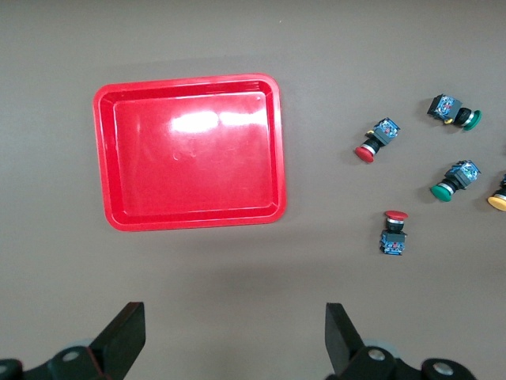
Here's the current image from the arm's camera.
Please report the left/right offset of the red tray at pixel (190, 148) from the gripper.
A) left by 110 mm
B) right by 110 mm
A) left by 110 mm
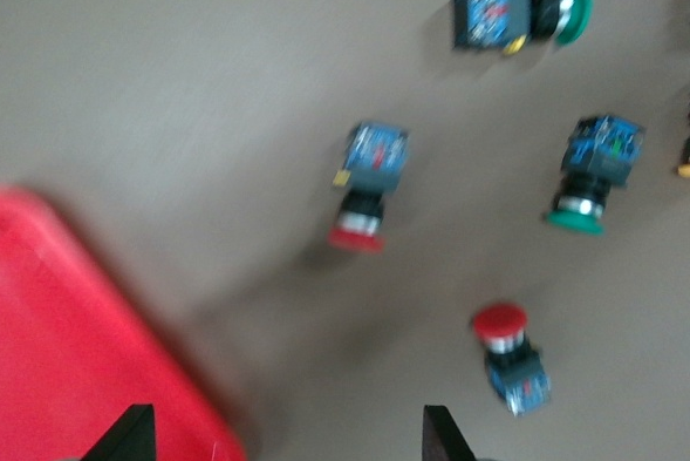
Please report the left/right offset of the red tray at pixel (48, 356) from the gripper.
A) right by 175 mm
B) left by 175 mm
B) left by 175 mm
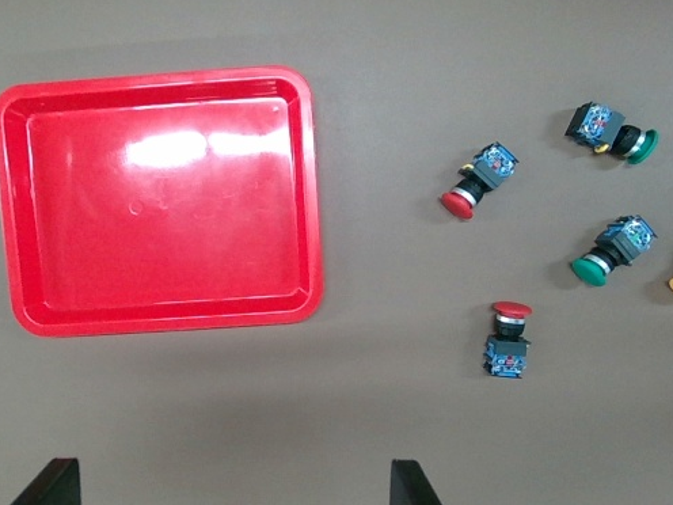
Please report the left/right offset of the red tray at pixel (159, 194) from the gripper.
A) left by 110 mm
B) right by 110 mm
A) left by 110 mm
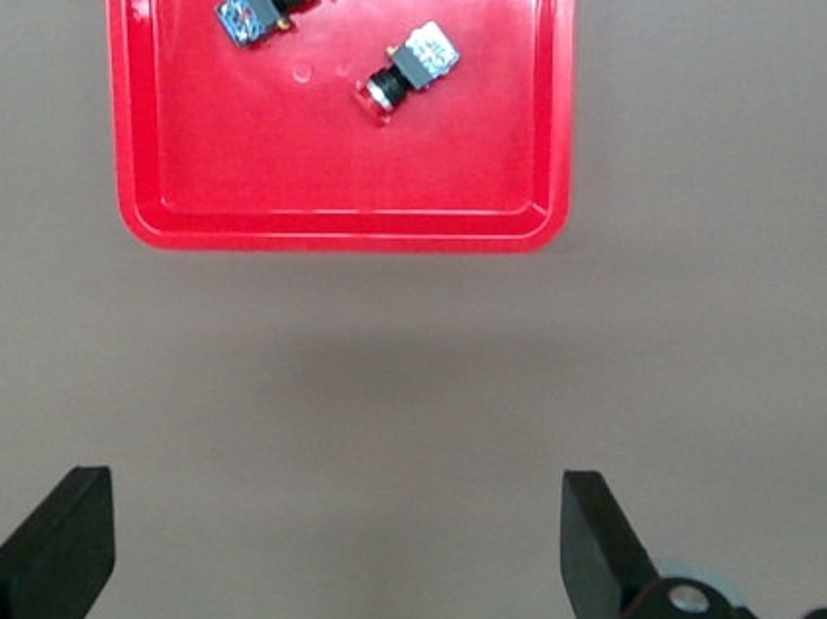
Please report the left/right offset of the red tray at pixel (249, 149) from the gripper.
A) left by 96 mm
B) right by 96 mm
A) left by 96 mm
